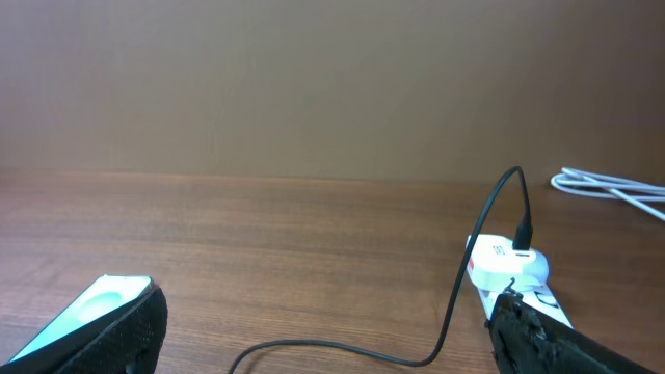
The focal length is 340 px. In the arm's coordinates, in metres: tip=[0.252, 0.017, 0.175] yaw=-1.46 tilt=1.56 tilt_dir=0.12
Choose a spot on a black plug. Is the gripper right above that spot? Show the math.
Black plug: at (524, 231)
Where the gripper would land: below the image
Offset right in the image ~ 0.186 m
Offset up in the image ~ 0.211 m
Image right, in the arm's axes = (cos(yaw), sin(yaw)) = (cos(-1.46), sin(-1.46)) = (0.111, -0.994)
Image up, in the arm's axes = (-sin(yaw), cos(yaw)) = (0.994, 0.111)
Move = offset right * image right + offset up * image up = 0.186 * (0.111, -0.994) + 0.211 * (0.994, 0.111) = (0.230, -0.161) m
Goal = tip + move = (0.252, 0.017) + (0.230, -0.161) = (0.482, -0.144) m
Length of the move = sqrt(0.230**2 + (-0.161)**2) = 0.281 m
Lined up (within 0.02 m)? 0.281 >= 0.02, so no
